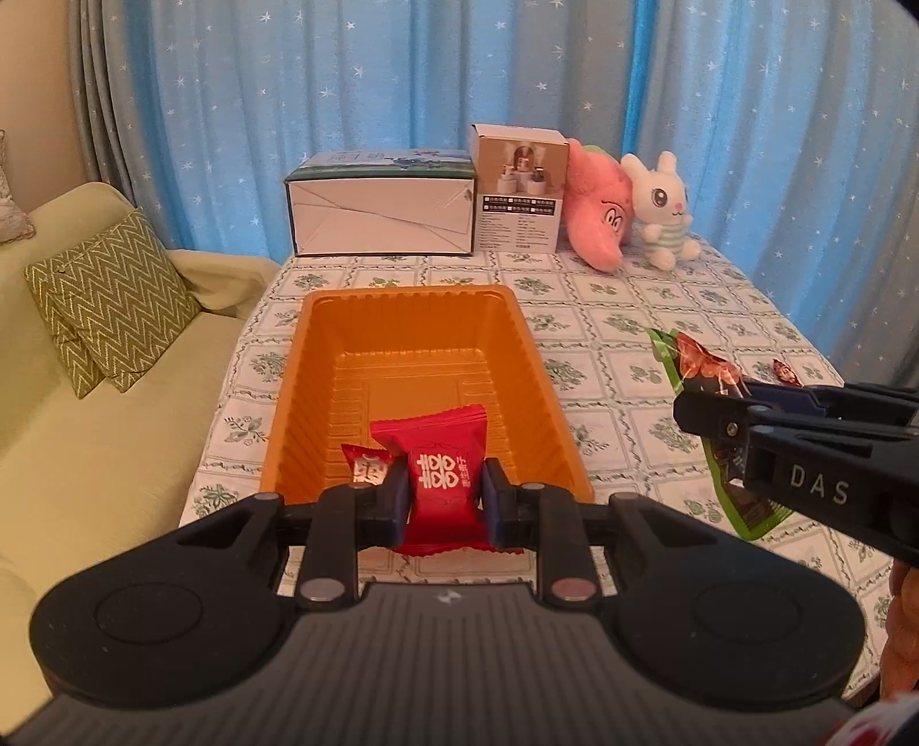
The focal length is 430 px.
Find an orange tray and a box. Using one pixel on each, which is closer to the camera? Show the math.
Orange tray: pixel (390, 353), depth ≈ 45.4 cm
Box: pixel (355, 200), depth ≈ 57.0 cm
Comparison: 45.4 < 57.0
Closer to the camera: orange tray
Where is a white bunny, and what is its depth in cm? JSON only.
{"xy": [659, 193], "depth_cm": 56.7}
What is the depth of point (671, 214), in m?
0.58
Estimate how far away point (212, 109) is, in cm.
87.5
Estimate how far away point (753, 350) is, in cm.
47.9
